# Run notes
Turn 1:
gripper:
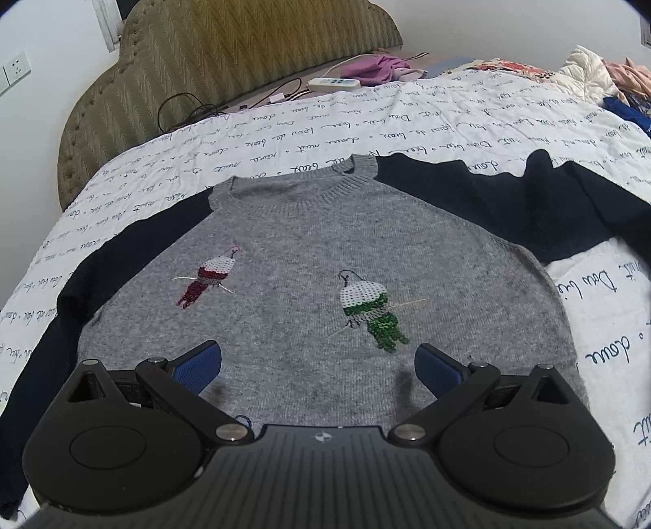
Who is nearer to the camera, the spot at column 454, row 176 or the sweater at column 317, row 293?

the sweater at column 317, row 293

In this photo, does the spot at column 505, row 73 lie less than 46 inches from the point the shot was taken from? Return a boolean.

true

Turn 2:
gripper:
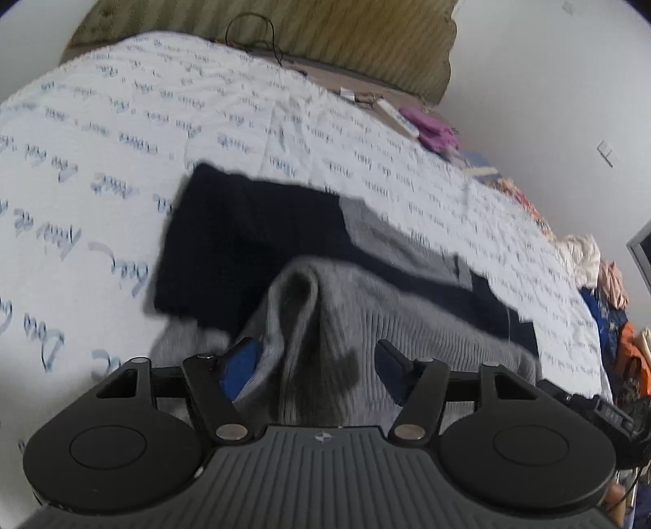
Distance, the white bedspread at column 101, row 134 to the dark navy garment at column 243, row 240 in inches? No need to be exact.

~8 inches

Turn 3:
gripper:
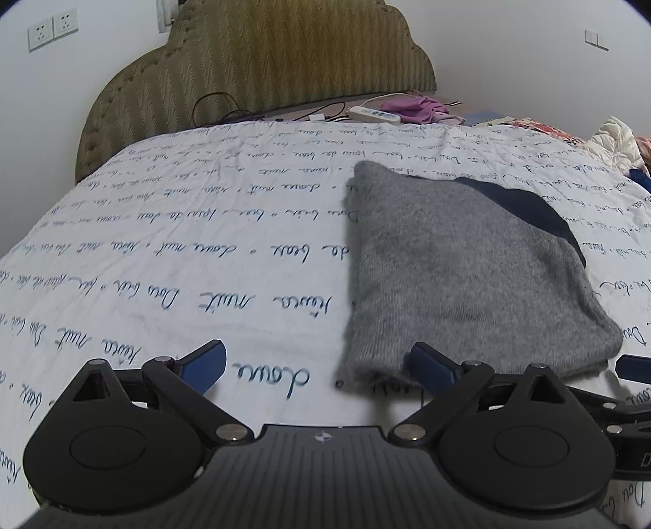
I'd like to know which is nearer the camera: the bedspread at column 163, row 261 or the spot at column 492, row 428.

the spot at column 492, row 428

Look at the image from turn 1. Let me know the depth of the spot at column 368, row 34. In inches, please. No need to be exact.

~51 inches

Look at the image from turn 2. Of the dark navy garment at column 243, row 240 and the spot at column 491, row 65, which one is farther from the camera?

the spot at column 491, row 65

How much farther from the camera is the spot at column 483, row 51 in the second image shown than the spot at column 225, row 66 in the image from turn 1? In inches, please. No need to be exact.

22 inches

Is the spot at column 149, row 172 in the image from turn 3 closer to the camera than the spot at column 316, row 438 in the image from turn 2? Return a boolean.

false

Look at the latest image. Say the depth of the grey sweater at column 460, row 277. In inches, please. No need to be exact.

~7 inches

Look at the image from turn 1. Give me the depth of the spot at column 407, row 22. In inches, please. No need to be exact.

~58 inches

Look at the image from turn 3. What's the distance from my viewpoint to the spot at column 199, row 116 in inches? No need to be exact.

~34 inches

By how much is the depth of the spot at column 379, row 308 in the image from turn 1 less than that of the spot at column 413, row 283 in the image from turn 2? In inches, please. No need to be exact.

4 inches

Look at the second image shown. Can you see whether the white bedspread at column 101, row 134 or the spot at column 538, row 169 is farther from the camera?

the spot at column 538, row 169

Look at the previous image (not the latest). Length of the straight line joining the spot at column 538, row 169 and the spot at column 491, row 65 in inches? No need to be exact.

~31 inches

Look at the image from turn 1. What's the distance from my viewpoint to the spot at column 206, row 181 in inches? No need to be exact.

~16 inches

